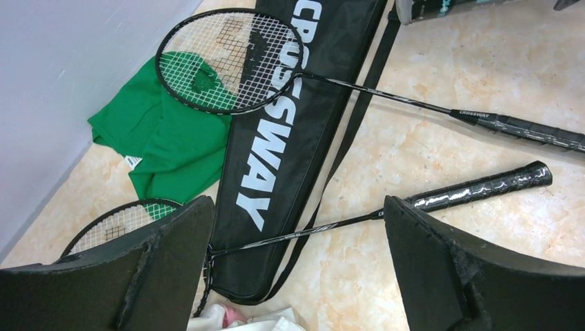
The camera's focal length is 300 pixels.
> Does pixel [431, 134] or pixel [61, 114] sit farther from the camera? Reply in plain English.
Depth comparison of pixel [431, 134] and pixel [61, 114]: the farther is pixel [61, 114].
> Quick check: how far is pixel [430, 60] from pixel [477, 317]? Round it. Reply in plain English.
A straight line from pixel [430, 60] to pixel [477, 317] would be 0.43 m long.
> In this picture, how far from the camera is pixel [430, 60]? Round it. Reply in plain English.
The depth at pixel [430, 60] is 0.42 m.
> Looking at this photo, what's the depth of pixel [346, 275]? Round it. Reply in plain English.
The depth at pixel [346, 275] is 0.37 m.
> What is the distance between the camera and pixel [526, 83]? Round it. Reply in plain English.
The depth of pixel [526, 83] is 0.39 m.
